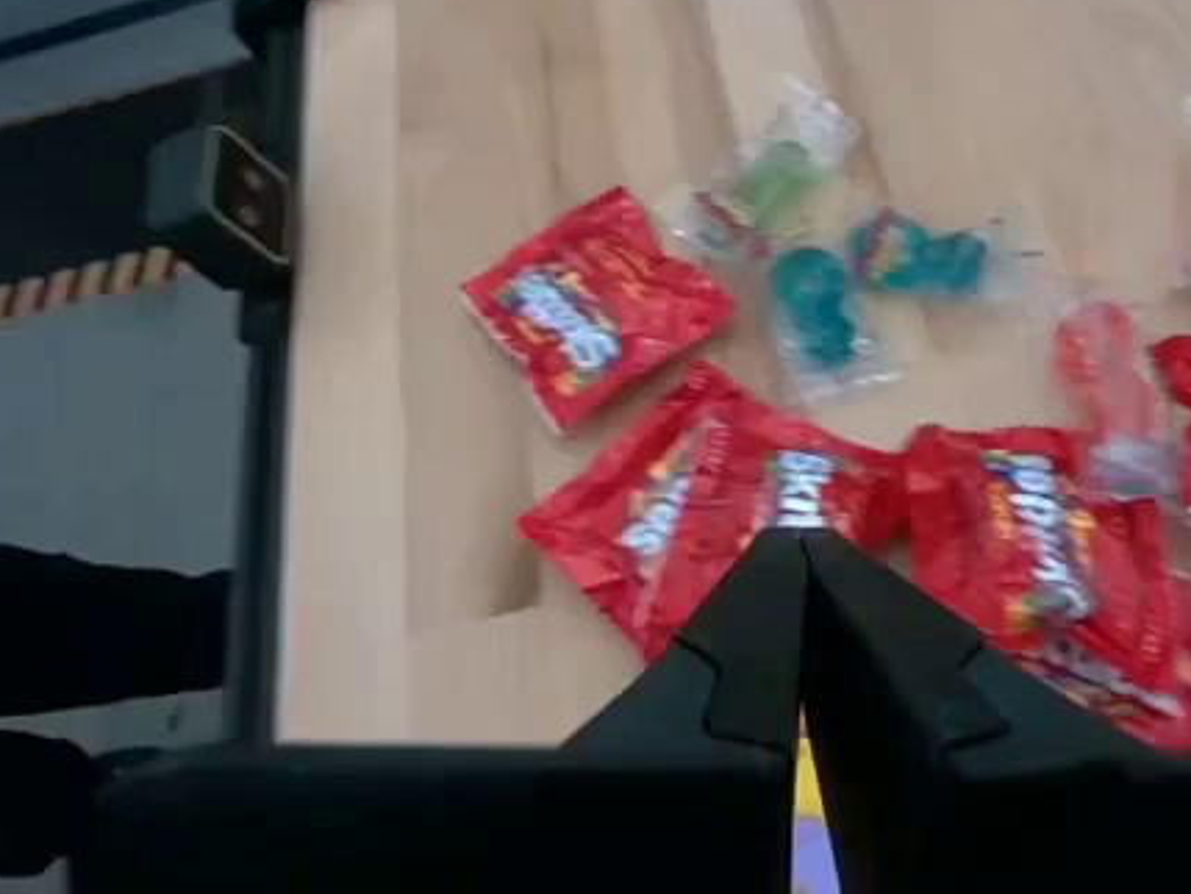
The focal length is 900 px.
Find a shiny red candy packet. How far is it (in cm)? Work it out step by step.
Position in the image: (589, 306)
Opposite edges: (515, 355), (665, 255)
Span in pixels = √((665 - 515)² + (355 - 255)²) = 180 px
Real span ≈ 6.3 cm
Distance = focal length · real span / span in pixels = 900 · 6.3 / 180 = 31.5 cm
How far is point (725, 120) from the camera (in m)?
0.349
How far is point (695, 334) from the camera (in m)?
0.299
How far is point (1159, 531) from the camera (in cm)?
24.3
